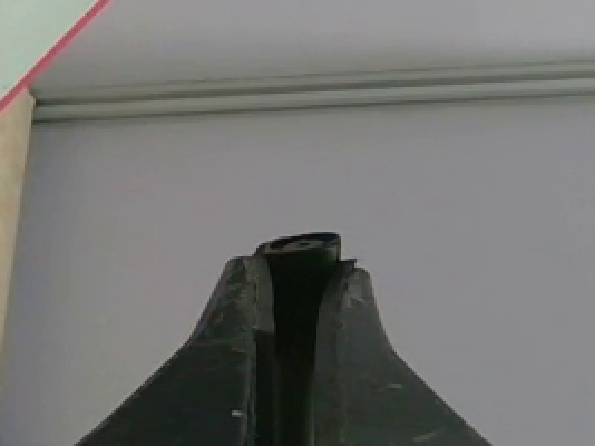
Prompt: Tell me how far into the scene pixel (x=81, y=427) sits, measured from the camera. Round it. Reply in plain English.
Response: The estimated depth of pixel (x=81, y=427) from the camera is 88 centimetres.

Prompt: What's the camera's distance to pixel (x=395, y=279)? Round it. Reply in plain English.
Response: The distance between the camera and pixel (x=395, y=279) comes out to 91 centimetres.

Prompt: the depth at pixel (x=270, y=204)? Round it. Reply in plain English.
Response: The distance between the camera and pixel (x=270, y=204) comes out to 95 centimetres.

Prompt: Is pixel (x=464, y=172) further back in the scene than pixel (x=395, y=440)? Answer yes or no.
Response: Yes.

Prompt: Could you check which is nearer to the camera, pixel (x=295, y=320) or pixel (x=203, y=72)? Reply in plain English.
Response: Depth-wise, of pixel (x=295, y=320) and pixel (x=203, y=72), the nearer is pixel (x=295, y=320).

